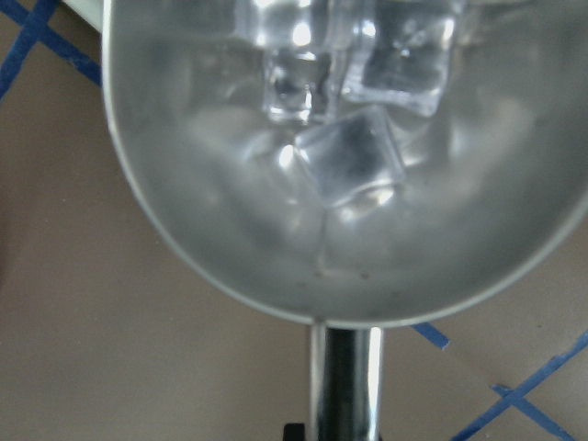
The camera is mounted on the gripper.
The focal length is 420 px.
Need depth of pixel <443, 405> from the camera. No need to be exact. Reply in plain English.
From the look of it, pixel <443, 405> is 32 centimeters from the camera.
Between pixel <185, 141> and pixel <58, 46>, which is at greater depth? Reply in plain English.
Given pixel <185, 141> and pixel <58, 46>, the farther one from the lens is pixel <58, 46>.
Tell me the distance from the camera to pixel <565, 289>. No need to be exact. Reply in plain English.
The camera sees pixel <565, 289> at a depth of 28 centimeters.
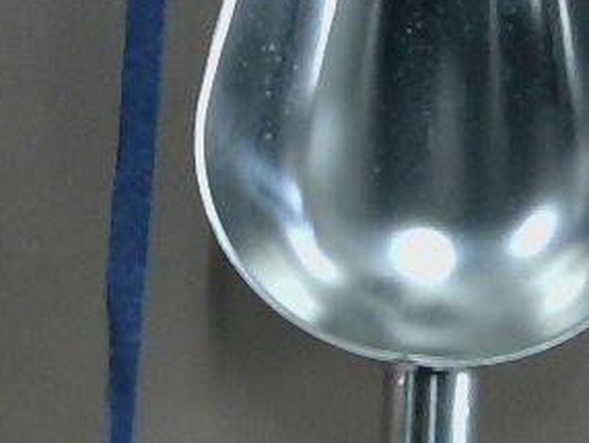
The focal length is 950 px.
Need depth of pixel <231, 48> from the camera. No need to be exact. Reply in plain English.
From the look of it, pixel <231, 48> is 20 centimeters from the camera.
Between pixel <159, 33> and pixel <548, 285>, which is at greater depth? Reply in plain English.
Given pixel <159, 33> and pixel <548, 285>, the farther one from the lens is pixel <159, 33>.
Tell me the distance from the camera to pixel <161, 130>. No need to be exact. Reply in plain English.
The camera sees pixel <161, 130> at a depth of 24 centimeters.
